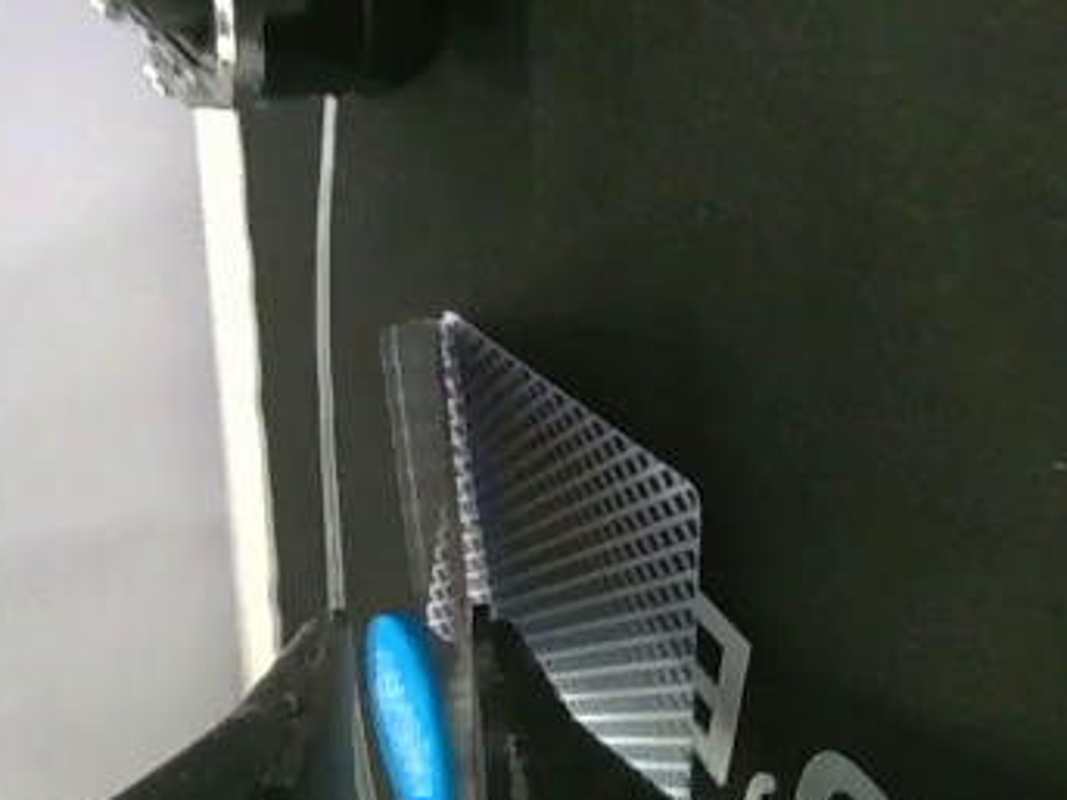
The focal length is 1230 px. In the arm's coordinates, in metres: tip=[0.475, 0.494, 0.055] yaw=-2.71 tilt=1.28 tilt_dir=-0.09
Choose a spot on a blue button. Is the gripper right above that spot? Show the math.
Blue button: pixel (409, 714)
Spot straight below the gripper: (643, 600)
Offset right in the picture: about -0.095 m
Offset up in the picture: about -0.073 m
Picture right, in the arm's axes = (cos(yaw), sin(yaw)) = (cos(-2.71), sin(-2.71)) = (-0.908, -0.418)
Picture up, in the arm's axes = (-sin(yaw), cos(yaw)) = (0.418, -0.908)
Move = offset right * picture right + offset up * picture up = -0.095 * (-0.908, -0.418) + (-0.073) * (0.418, -0.908) = (0.056, 0.106) m
Goal = tip + move = (0.475, 0.494) + (0.056, 0.106) = (0.531, 0.600) m
Length of the move = sqrt(0.056^2 + 0.106^2) = 0.120 m
Lined up (within 0.02 m)? 0.120 >= 0.02, so no
